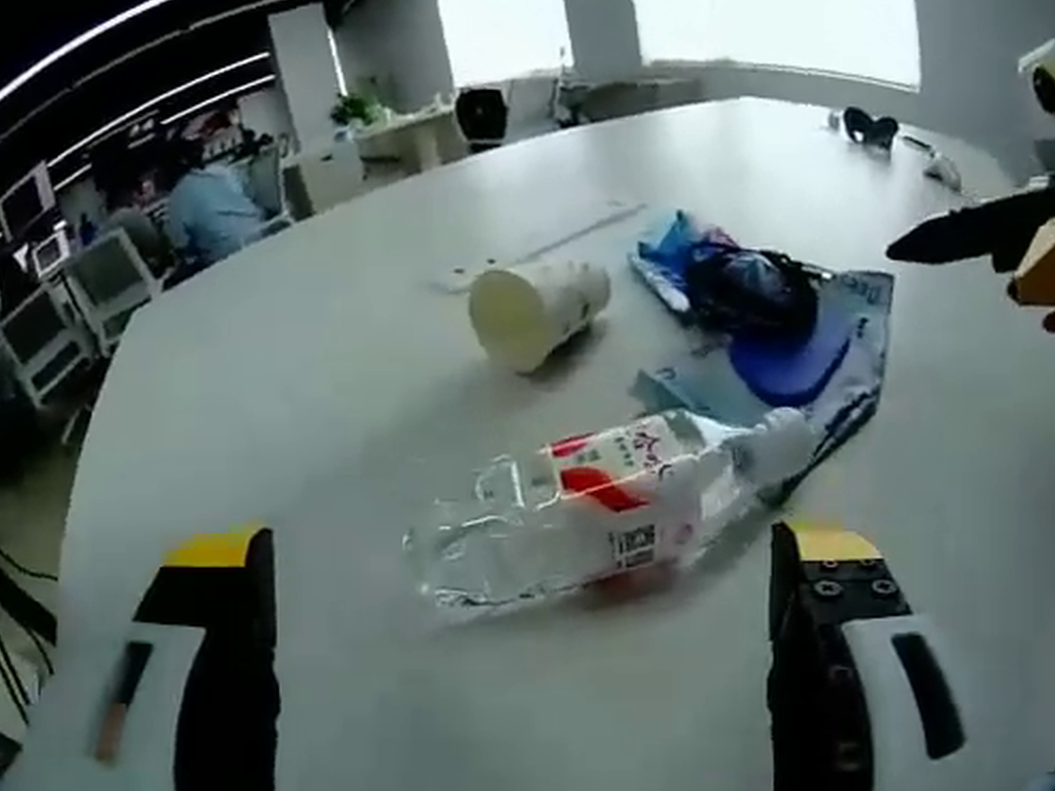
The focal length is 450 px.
will need to grip the paper cup at 525,308, how wide is it
5.7 centimeters
wondering how long the paper cup at 525,308 is
8.3 centimeters
Tell which is farther away: the bottle at 629,497 or the paper cup at 525,308.
the paper cup
